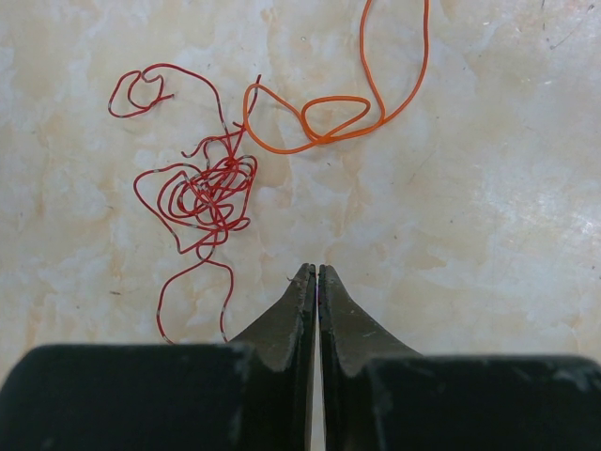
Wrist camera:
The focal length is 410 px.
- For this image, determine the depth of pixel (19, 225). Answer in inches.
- It's about 11.4 inches away.
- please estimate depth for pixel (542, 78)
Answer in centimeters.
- Maybe 18.1 centimeters.
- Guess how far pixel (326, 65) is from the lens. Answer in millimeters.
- The camera is 211 millimeters from pixel (326, 65).
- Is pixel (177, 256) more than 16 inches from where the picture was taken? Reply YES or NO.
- NO
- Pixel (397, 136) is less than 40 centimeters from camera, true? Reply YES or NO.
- YES
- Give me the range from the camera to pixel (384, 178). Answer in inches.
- 8.2 inches.
